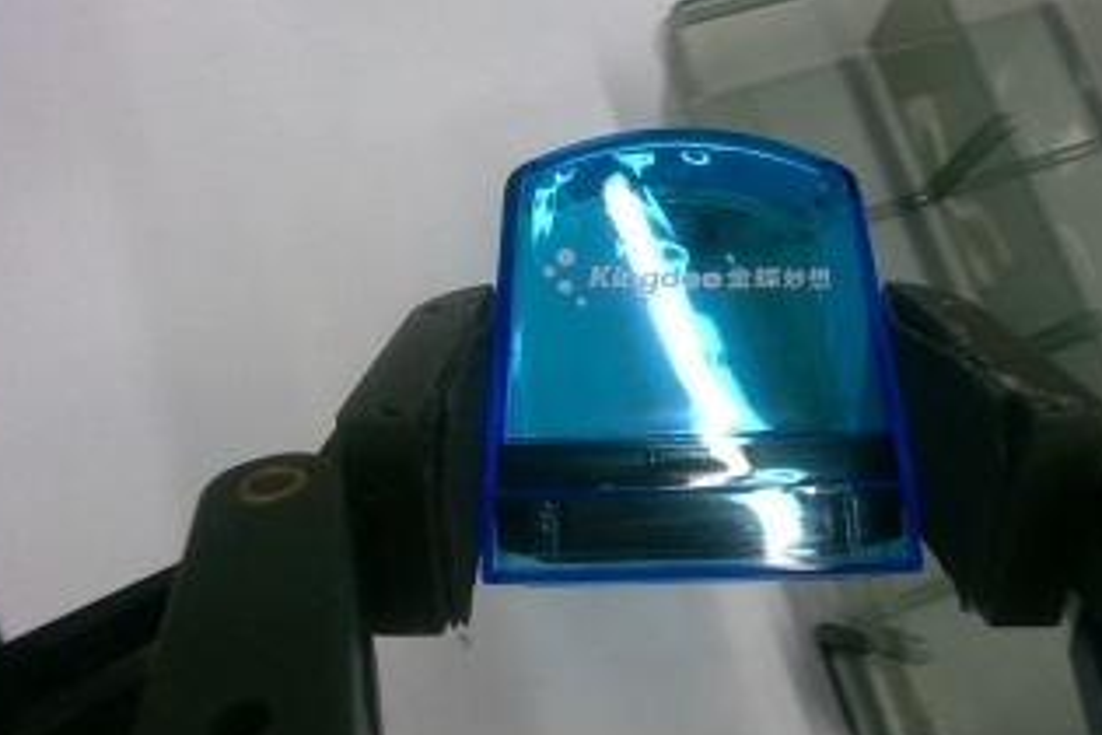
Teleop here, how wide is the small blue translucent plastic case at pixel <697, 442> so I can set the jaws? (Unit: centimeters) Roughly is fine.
5 cm
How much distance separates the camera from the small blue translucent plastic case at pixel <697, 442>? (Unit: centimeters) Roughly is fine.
9 cm
